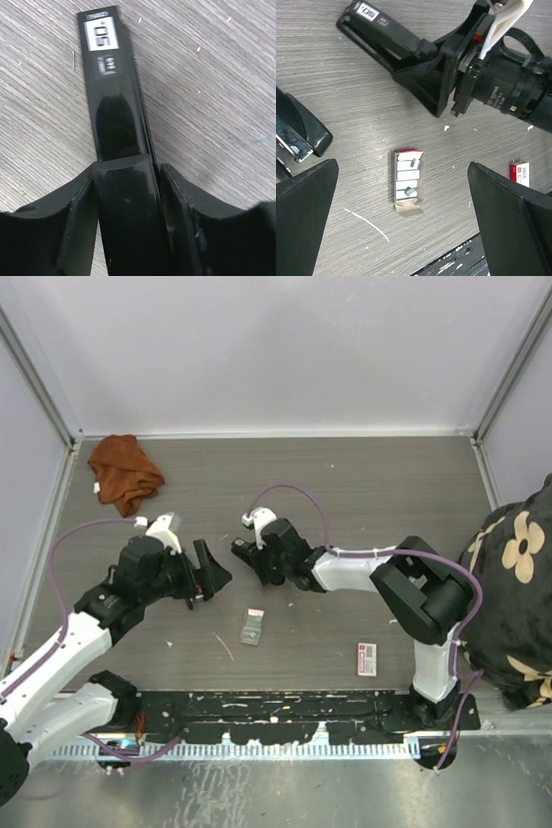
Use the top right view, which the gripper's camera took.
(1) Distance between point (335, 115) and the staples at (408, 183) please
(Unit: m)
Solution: The vector from point (335, 115) to the staples at (408, 183) has a length of 0.129 meters.
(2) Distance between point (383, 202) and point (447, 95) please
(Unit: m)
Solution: The vector from point (383, 202) to point (447, 95) has a length of 0.155 meters.
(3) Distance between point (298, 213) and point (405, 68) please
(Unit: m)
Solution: The vector from point (298, 213) to point (405, 68) has a length of 0.208 meters.
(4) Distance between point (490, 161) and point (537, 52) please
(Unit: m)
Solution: The vector from point (490, 161) to point (537, 52) has a length of 0.229 meters.
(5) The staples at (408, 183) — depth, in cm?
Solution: The camera sees the staples at (408, 183) at a depth of 30.2 centimeters.
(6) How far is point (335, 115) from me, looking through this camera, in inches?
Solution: From where the picture was taken, point (335, 115) is about 9.9 inches away.
